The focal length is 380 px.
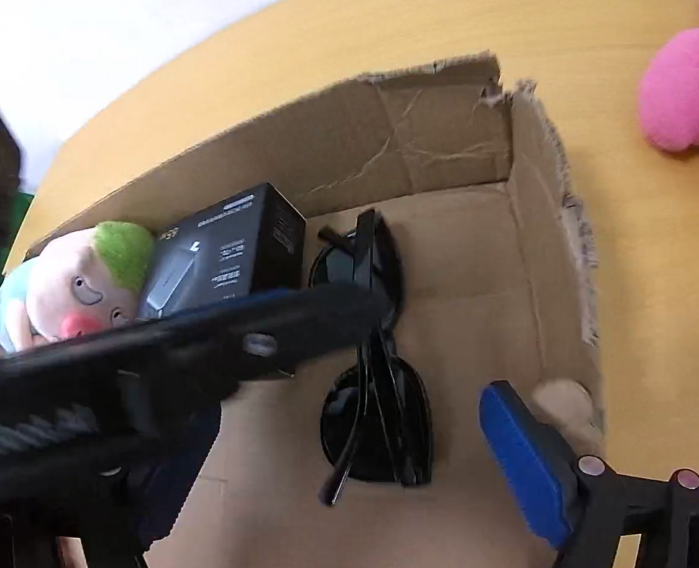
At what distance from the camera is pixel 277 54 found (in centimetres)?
39.3

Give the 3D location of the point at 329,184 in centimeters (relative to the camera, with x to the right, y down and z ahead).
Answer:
(-1.1, -5.7, 21.6)

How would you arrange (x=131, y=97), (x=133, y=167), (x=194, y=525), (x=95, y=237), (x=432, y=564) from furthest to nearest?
(x=131, y=97)
(x=133, y=167)
(x=95, y=237)
(x=194, y=525)
(x=432, y=564)

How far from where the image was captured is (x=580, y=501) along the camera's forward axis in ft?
0.201

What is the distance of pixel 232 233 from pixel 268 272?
3.1 centimetres

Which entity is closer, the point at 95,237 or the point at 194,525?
the point at 194,525

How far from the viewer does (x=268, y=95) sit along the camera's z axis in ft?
1.147

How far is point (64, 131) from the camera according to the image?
0.710 m

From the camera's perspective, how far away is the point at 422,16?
12.68 inches

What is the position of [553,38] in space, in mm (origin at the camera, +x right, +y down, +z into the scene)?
(176, -210, 243)

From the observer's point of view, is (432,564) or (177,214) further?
(177,214)

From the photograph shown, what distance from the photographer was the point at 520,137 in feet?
0.511

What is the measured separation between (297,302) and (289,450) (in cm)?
11.9

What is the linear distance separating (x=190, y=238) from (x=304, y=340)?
14.9 cm

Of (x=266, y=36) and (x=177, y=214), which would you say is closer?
(x=177, y=214)

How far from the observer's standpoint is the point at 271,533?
164 mm

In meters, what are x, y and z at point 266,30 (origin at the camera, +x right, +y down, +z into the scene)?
(-0.119, -0.363, 0.453)

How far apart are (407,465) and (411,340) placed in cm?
6.3

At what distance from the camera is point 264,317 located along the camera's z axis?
8.6cm

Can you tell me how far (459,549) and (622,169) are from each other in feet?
0.723

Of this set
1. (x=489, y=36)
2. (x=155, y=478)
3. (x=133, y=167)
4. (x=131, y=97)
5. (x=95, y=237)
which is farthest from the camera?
(x=131, y=97)

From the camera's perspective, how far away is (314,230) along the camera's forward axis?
0.232 meters

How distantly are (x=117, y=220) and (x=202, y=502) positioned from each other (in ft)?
0.653
